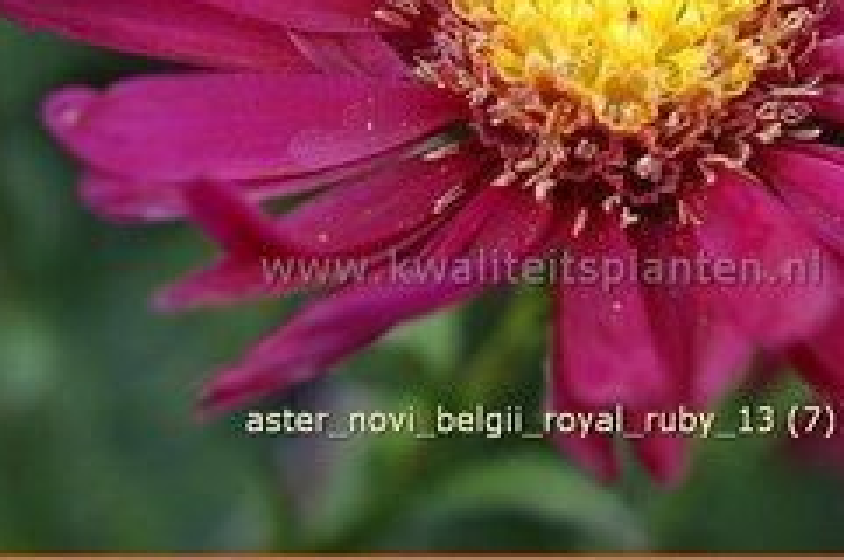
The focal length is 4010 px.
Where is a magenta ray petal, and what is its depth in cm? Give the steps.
Pixel: (243, 124)
Edges: (50, 131), (460, 117)
Span in pixels = √((460 - 50)² + (131 - 117)²) = 410 px
Actual span ≈ 1.2 cm
Distance = focal length × actual span / span in pixels = 4010 × 1.2 / 410 = 11.7 cm
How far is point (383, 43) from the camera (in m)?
0.124
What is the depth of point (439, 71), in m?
0.125
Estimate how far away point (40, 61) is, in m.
0.157
